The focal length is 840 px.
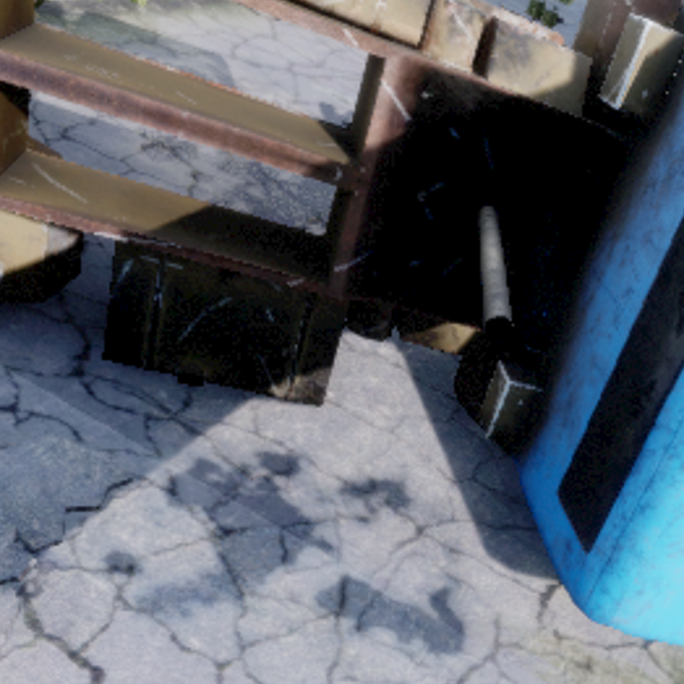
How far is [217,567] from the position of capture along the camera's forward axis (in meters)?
4.55

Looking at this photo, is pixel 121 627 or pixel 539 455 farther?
pixel 539 455

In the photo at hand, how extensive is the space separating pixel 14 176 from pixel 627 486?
12.6 feet

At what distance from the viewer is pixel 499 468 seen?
5.90m

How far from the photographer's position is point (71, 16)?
10272 millimetres

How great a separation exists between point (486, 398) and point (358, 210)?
1.48 m

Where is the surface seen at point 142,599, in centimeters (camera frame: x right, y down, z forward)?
(-98, 131, 428)

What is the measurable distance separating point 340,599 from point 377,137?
257cm

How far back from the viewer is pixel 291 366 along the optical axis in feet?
18.9

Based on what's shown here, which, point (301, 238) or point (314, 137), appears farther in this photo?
point (301, 238)

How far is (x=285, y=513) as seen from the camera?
5.02m

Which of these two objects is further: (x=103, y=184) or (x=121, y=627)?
(x=103, y=184)

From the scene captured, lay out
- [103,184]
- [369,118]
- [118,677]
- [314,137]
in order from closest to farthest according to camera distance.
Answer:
[118,677]
[369,118]
[314,137]
[103,184]

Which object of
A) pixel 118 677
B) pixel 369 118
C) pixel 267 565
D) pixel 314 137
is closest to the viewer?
pixel 118 677

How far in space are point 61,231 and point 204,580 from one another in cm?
256

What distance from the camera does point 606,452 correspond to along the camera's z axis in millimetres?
5060

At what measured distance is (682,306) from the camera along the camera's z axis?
185 inches

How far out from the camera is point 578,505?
521 centimetres

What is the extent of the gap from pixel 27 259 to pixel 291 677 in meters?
3.07

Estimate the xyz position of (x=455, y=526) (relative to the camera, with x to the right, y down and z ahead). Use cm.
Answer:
(74, 120, 528)

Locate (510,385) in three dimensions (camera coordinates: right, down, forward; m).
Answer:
(1.09, 0.29, 5.35)

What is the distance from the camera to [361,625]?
14.5ft

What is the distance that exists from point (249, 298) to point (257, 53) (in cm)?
641
